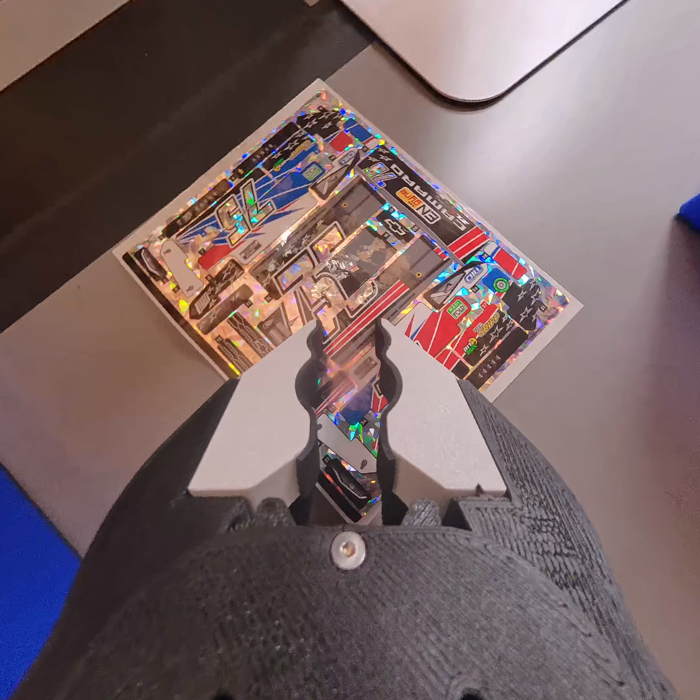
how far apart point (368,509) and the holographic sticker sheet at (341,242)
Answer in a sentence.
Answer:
distance from point (368,509) to the holographic sticker sheet at (341,242) is roughly 0.139 m
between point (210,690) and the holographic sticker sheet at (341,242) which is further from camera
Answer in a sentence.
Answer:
Depth comparison of point (210,690) and the holographic sticker sheet at (341,242): the farther is the holographic sticker sheet at (341,242).
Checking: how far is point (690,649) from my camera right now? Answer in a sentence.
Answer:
The depth of point (690,649) is 0.128 m.
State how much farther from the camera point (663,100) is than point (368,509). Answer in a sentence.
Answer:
The offset in depth of point (663,100) relative to point (368,509) is 0.030 m.
